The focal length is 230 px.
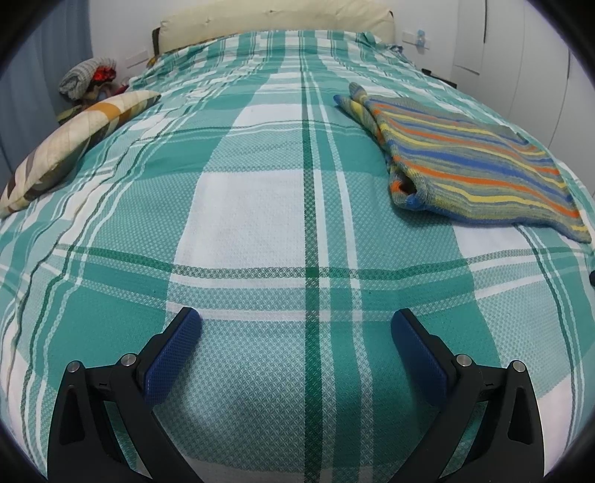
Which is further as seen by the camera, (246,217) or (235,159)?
(235,159)

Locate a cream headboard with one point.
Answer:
(275,14)

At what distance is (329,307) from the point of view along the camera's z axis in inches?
4.06

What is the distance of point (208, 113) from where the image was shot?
0.809ft

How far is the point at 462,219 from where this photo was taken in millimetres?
131

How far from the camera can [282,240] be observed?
0.124 metres

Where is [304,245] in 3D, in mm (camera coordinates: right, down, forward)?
(6, -2, 123)

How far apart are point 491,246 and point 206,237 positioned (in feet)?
0.618

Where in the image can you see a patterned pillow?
(70,148)

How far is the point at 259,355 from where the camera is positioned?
0.089m

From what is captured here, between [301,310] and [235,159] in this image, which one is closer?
[301,310]

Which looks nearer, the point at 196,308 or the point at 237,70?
the point at 196,308

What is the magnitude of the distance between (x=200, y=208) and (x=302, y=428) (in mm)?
132

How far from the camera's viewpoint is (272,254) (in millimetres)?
119

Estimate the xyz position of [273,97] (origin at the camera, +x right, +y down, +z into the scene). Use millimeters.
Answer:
(-29, -212, 276)

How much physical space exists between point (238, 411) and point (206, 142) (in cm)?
21.3

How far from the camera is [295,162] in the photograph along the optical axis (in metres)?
0.165

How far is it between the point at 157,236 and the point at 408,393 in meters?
0.157

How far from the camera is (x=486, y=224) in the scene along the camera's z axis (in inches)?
5.16
